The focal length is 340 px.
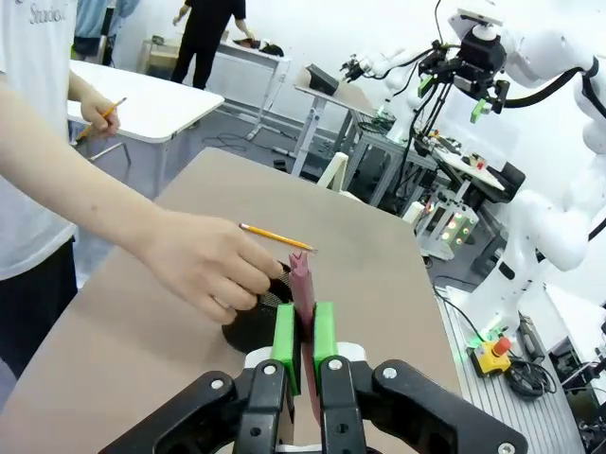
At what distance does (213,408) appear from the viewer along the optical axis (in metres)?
0.095

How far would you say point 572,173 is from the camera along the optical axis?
7.879 feet

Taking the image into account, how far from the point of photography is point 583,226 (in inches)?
24.35

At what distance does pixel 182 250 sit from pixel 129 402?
186mm

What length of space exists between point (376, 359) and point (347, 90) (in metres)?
2.336

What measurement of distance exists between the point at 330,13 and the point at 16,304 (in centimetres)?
376.7

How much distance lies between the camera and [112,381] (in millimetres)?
322

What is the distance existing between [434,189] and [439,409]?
287.8cm

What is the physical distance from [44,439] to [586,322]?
1.539m

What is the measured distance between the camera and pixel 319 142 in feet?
12.294

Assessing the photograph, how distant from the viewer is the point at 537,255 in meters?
0.753

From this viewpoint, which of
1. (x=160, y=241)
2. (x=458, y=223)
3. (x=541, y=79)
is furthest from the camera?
(x=458, y=223)

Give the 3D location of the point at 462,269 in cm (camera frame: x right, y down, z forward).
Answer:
(137.3, 28.5, 275.8)

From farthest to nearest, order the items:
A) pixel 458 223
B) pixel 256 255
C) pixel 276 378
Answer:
pixel 458 223 → pixel 256 255 → pixel 276 378

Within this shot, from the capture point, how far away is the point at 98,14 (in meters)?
1.752

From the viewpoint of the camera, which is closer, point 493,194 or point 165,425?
point 165,425

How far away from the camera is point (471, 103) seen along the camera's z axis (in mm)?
2211

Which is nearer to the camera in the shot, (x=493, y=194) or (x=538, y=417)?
(x=538, y=417)

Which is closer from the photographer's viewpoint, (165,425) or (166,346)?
(165,425)

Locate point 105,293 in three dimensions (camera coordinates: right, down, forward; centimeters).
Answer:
(-27.0, 7.8, 41.0)

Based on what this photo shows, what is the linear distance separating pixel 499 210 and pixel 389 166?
6.709ft

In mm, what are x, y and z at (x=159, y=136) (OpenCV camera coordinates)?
(-377, -260, 817)

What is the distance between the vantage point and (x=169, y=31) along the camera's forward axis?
3396 millimetres
